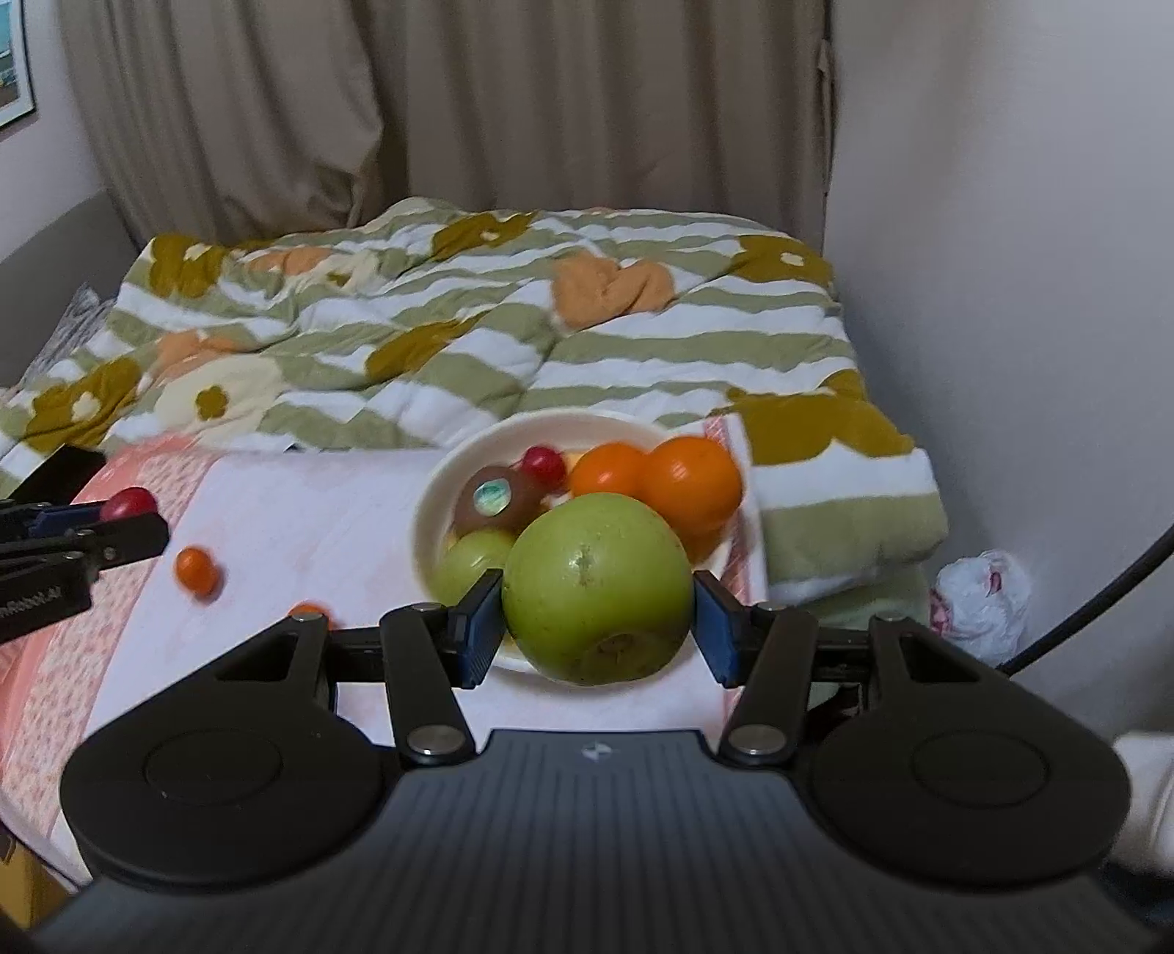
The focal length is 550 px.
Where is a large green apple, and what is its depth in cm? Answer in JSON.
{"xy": [596, 591], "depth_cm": 11.3}
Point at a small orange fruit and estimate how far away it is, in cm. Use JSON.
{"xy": [690, 485], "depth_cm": 29.8}
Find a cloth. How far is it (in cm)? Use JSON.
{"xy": [234, 120], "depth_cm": 102.6}
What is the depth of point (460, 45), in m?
1.041
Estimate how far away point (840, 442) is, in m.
0.520
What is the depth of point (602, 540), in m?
0.118
